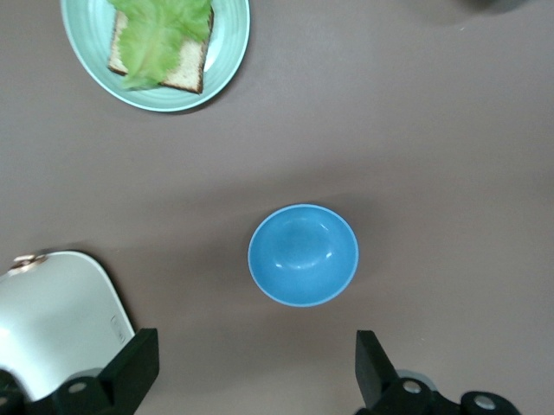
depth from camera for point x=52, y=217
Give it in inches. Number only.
17.3
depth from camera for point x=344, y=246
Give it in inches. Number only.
17.0
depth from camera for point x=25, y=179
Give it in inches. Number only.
16.7
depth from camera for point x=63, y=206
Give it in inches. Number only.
17.1
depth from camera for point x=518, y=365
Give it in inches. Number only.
20.7
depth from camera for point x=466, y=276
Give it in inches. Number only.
19.0
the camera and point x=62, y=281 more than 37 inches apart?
no
